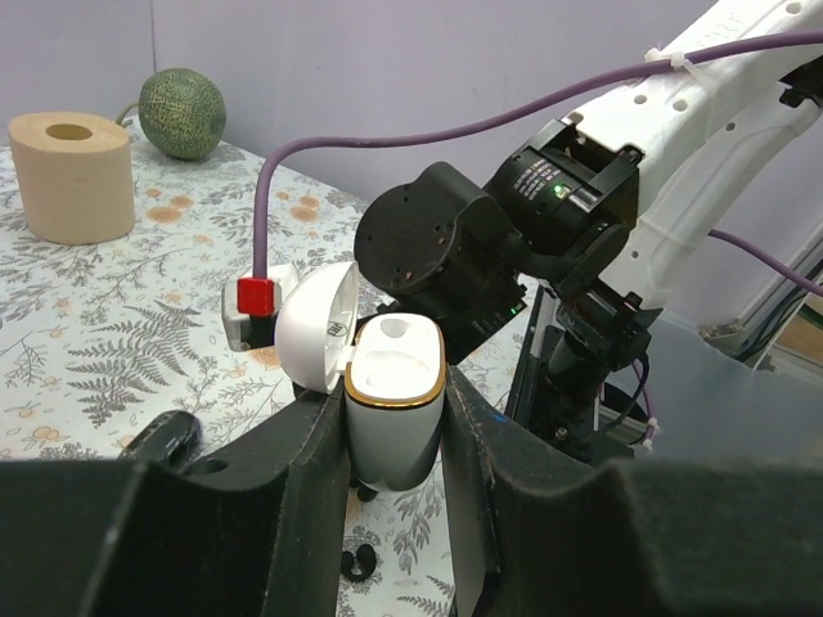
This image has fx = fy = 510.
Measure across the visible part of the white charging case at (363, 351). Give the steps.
Real size: about 5.1 cm
Opposite edges: (310, 275), (435, 456)
Apparent size = sqrt((435 - 310)^2 + (456 - 275)^2) = 220 px
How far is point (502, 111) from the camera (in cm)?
70.7
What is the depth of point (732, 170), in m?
0.391
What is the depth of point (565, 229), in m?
0.276
